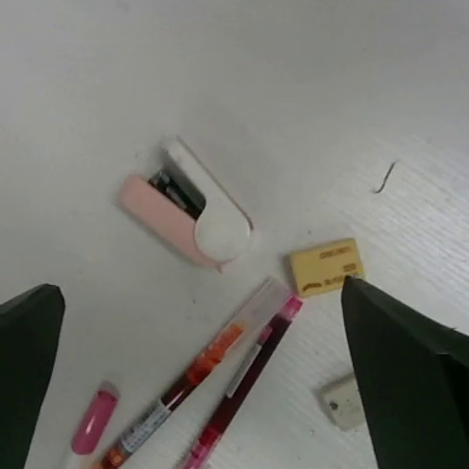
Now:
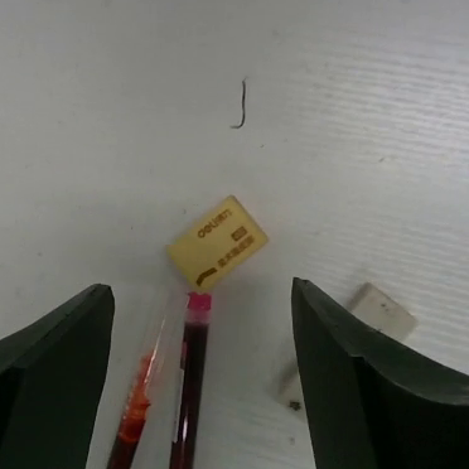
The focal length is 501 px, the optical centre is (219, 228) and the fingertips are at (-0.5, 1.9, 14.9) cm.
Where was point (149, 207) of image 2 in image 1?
[284, 217]
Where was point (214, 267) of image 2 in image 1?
[320, 283]
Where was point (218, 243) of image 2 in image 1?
[331, 268]
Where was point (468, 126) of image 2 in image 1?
out of view
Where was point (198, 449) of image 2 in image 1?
[240, 409]
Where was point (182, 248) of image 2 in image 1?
[302, 260]
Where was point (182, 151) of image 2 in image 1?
[327, 189]
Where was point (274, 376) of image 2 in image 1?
[322, 378]
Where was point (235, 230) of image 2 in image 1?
[347, 263]
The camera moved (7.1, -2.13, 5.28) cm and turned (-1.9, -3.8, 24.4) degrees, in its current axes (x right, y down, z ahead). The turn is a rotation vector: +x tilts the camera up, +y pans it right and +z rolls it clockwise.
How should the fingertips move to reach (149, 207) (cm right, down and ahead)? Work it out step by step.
In image 1: (284, 217)
Lens distortion: small
Corrected for the turn = (284, 217) rotated by (1.9, 3.8, -24.4) degrees = (303, 167)
Parallax in x = 303 - 149 = 154 px
Pixels from centre = 303 - 219 = 84 px
Depth = (focal length * move right - pixels from centre * move ahead) / parallax = (501 * 7.1 - 84 * 5.28) / 154 = (3557.1 - 443.52) / 154 = 3113.58 / 154 = 20.2 cm
Right of the camera = (x - centre x) * depth / focal length = (149 - 219) * 20.2 / 501 = -2.8 cm
Down from the camera = (y - centre y) * depth / focal length = (207 - 228) * 20.2 / 501 = -0.8 cm
From the fingertips = (right, down, depth) - fingertips = (-2.8, -0.8, 20.2) - (-0.5, 1.9, 14.9) = (-2.3, -2.7, 5.3) cm
Between the fingers? no
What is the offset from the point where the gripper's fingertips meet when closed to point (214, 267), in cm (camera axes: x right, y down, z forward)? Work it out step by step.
In image 1: (320, 283)
Lens distortion: small
Corrected for the turn = (320, 283) rotated by (1.9, 3.8, -24.4) degrees = (364, 213)
Parallax in x = 364 - 214 = 150 px
Pixels from centre = 364 - 219 = 145 px
Depth = (focal length * move right - pixels from centre * move ahead) / parallax = (501 * 7.1 - 145 * 5.28) / 150 = (3557.1 - 765.6) / 150 = 2791.5 / 150 = 18.6 cm
Right of the camera = (x - centre x) * depth / focal length = (214 - 219) * 18.6 / 501 = -0.2 cm
Down from the camera = (y - centre y) * depth / focal length = (267 - 228) * 18.6 / 501 = 1.4 cm
From the fingertips = (right, down, depth) - fingertips = (-0.2, 1.4, 18.6) - (-0.5, 1.9, 14.9) = (0.3, -0.5, 3.7) cm
Between the fingers? no
